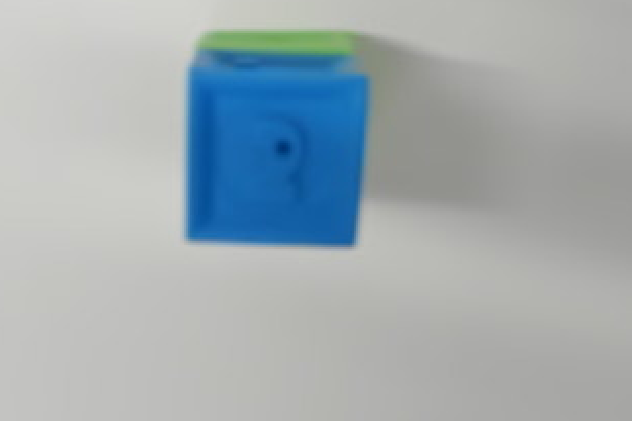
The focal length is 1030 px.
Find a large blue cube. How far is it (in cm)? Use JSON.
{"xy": [277, 99], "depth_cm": 30.7}
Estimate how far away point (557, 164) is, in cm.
41.7
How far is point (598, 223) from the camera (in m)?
0.425
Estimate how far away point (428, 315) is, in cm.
43.6
